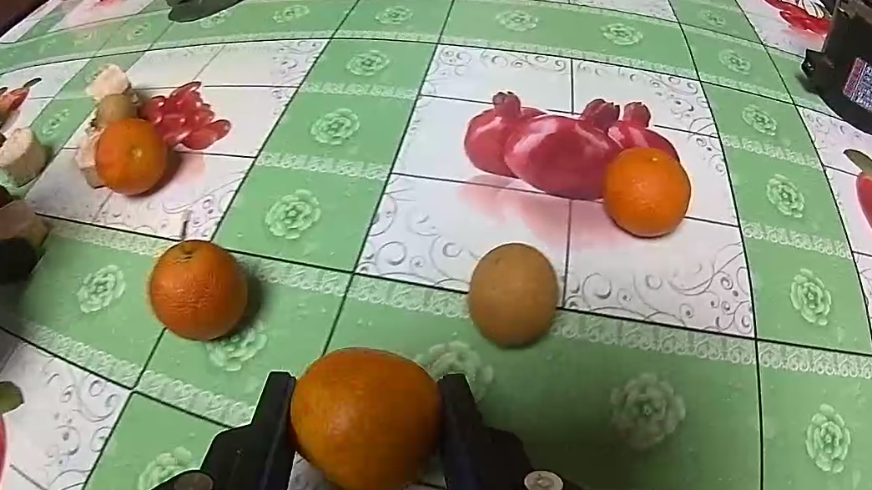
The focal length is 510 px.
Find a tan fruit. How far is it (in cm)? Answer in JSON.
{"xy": [514, 281], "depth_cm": 13.1}
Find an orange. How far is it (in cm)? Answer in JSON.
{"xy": [365, 410], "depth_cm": 9.7}
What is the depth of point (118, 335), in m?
0.167
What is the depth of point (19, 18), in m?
0.445
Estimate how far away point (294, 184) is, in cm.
19.7
